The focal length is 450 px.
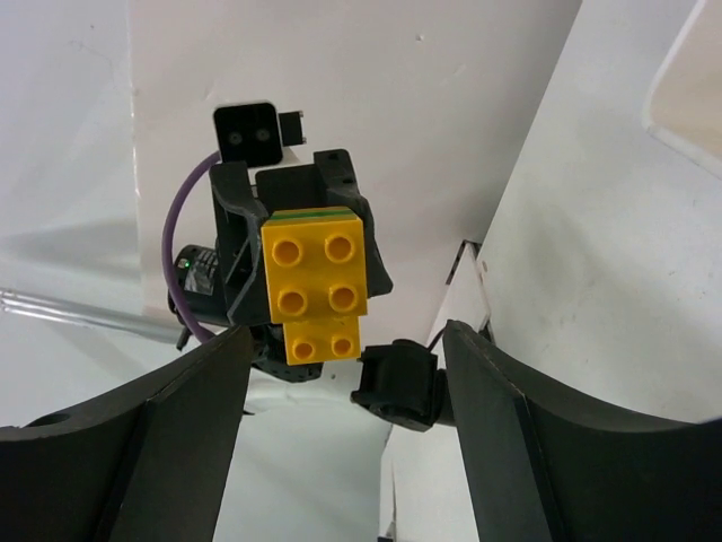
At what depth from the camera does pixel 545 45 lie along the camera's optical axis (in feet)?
1.917

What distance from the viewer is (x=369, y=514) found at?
1.239 meters

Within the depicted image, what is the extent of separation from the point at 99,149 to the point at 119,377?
0.543 meters

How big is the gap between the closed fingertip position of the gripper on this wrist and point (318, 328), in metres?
0.010

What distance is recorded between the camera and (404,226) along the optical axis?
2.432 feet

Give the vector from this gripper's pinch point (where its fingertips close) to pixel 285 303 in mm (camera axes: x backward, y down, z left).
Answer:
(8, -10, 19)

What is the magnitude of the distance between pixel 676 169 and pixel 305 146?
19.38 inches

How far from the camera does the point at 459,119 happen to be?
0.642 m

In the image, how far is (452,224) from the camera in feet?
2.417

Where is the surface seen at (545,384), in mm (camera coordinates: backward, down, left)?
(-90, 22, -37)

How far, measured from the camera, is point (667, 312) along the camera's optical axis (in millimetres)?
275

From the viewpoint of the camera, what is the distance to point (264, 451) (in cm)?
111.3

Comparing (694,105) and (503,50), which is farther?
(503,50)

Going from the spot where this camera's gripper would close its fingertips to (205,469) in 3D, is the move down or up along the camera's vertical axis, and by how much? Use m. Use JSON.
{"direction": "down", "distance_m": 0.027}

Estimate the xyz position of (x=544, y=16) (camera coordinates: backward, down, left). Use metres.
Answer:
(-0.566, -0.331, -0.233)

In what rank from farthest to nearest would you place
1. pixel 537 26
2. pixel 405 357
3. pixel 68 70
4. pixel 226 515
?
pixel 226 515, pixel 68 70, pixel 537 26, pixel 405 357

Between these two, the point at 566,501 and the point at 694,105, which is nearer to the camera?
the point at 566,501

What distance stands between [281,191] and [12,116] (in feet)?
2.297

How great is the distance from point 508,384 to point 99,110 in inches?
31.80

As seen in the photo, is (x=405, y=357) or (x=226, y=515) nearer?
(x=405, y=357)

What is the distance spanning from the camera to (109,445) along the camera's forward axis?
0.218ft

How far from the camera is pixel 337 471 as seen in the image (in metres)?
1.144

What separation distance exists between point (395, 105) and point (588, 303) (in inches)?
15.82

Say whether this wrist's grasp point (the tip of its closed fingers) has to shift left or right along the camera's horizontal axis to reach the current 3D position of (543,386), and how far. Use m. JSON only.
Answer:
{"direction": "right", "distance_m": 0.041}

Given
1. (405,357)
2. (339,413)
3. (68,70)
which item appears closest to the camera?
(405,357)

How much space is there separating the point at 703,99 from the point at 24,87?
862 mm

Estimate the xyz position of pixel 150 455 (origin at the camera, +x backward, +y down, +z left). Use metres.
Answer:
(-0.079, 0.032, 0.038)
